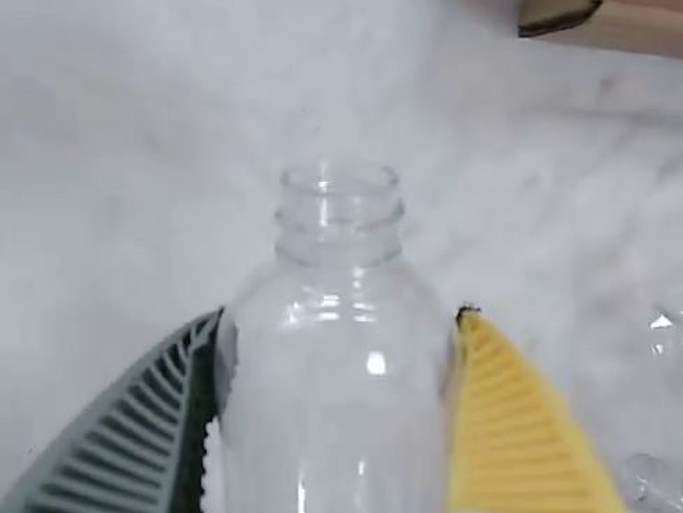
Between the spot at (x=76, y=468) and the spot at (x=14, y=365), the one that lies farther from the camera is the spot at (x=14, y=365).
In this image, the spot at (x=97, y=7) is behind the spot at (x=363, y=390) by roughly 6.8cm.
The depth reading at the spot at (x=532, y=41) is 19.0cm.
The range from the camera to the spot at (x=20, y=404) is 21.5cm.
